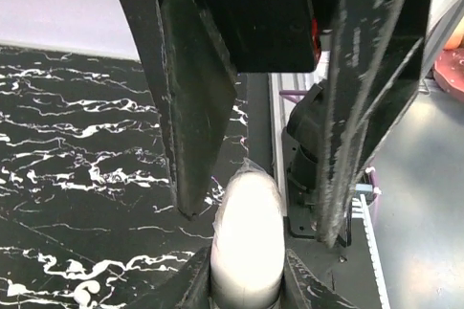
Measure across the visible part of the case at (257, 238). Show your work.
Actual size ~ 2.3 cm
Edges: (213, 238), (283, 238)
Apparent size = 283 - 213 = 70 px
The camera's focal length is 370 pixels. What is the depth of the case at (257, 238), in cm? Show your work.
Depth = focal length * actual size / apparent size = 370 * 2.3 / 70 = 12.2 cm
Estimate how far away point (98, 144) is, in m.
0.528
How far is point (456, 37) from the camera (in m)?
0.765
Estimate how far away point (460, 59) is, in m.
0.768
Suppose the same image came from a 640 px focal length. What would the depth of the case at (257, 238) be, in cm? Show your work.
Depth = focal length * actual size / apparent size = 640 * 2.3 / 70 = 21.0 cm
